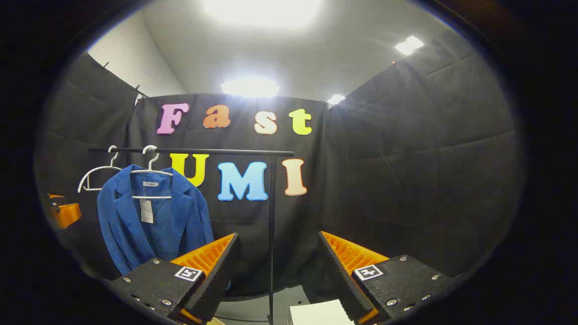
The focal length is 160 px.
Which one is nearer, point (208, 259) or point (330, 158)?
point (208, 259)

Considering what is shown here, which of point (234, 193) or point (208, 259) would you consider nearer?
point (208, 259)

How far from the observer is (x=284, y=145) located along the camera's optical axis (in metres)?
1.212

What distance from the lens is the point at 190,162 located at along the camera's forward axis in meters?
1.027

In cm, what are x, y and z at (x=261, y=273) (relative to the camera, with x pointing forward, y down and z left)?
(94.4, 98.3, 19.9)

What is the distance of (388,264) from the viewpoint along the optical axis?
0.064 m

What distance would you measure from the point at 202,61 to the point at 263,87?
4.538 ft

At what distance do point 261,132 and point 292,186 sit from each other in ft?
1.726

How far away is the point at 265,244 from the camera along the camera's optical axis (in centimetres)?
100.6

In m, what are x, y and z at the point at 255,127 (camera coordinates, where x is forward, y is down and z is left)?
(1.206, -0.316, 0.258)

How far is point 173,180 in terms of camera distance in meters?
0.417

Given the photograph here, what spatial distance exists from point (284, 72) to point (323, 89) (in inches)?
36.76

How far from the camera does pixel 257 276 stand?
927 millimetres

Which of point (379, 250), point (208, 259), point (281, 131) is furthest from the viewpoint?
point (281, 131)

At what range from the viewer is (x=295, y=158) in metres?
1.198

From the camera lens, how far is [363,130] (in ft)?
2.866

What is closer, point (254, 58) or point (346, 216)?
point (346, 216)

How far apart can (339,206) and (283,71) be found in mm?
2635

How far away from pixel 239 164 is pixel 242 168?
38 millimetres

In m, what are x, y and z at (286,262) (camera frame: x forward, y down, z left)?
(1.030, 0.895, 0.005)

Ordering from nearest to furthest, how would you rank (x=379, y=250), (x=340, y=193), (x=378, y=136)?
1. (x=379, y=250)
2. (x=378, y=136)
3. (x=340, y=193)

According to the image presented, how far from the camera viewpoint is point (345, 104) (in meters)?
1.096

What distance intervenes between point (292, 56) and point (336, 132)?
189.5 centimetres
